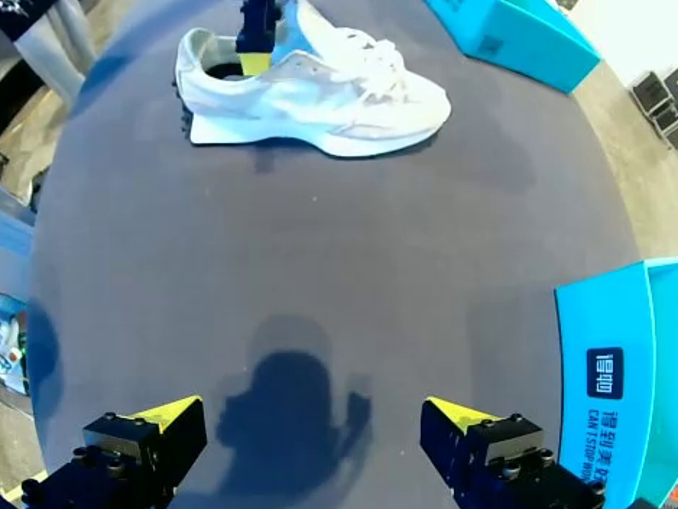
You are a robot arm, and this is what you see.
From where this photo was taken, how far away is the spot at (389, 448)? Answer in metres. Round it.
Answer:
Roughly 0.24 m from the viewpoint.
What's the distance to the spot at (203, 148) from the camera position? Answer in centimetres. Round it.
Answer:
About 30 cm.
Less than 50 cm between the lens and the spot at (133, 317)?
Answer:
Yes.
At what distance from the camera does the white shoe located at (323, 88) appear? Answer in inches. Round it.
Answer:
The depth is 10 in.
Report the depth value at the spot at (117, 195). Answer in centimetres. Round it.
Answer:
Depth: 27 cm.
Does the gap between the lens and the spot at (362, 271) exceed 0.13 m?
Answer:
Yes.
